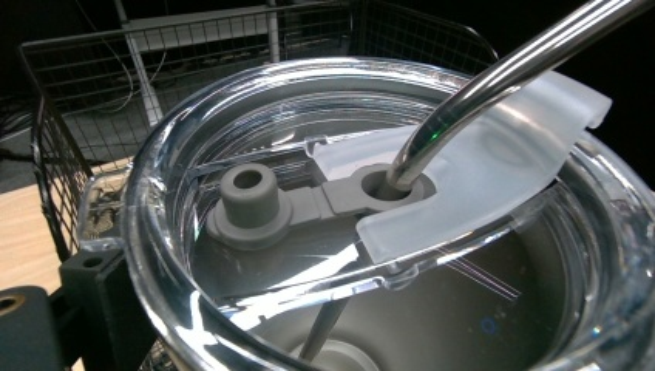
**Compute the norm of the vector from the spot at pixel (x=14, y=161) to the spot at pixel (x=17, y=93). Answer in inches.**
18.9 in

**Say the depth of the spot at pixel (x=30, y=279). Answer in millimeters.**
Depth: 282 mm.

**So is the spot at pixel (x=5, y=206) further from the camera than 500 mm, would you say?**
No.

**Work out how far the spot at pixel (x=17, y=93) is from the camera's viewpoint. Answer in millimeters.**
Looks like 1631 mm.

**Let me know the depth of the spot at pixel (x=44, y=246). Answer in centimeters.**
30.6 cm.

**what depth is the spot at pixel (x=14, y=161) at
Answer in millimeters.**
Looks like 1382 mm.

